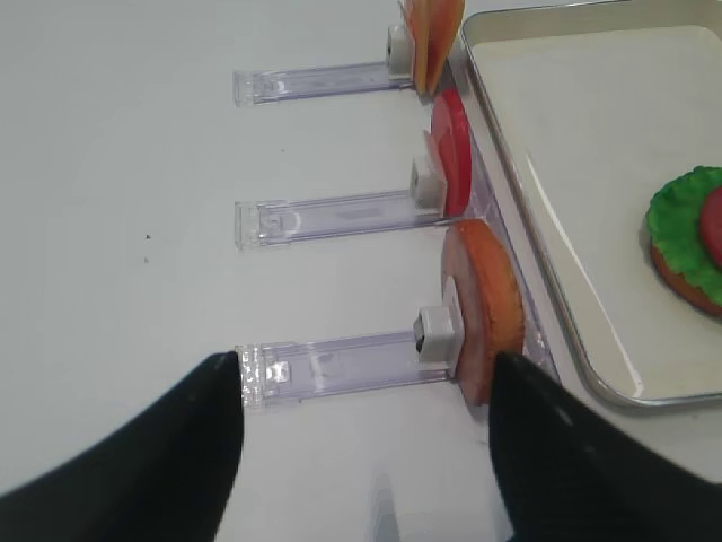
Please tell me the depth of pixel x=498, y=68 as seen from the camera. 0.488 m
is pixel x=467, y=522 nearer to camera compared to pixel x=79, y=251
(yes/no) yes
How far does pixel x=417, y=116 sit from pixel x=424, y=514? 0.298 m
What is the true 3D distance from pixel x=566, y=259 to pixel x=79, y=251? 0.334 m
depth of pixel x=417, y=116 0.456 m
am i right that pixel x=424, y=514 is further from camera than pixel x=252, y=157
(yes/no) no
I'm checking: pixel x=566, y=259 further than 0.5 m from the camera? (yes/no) no
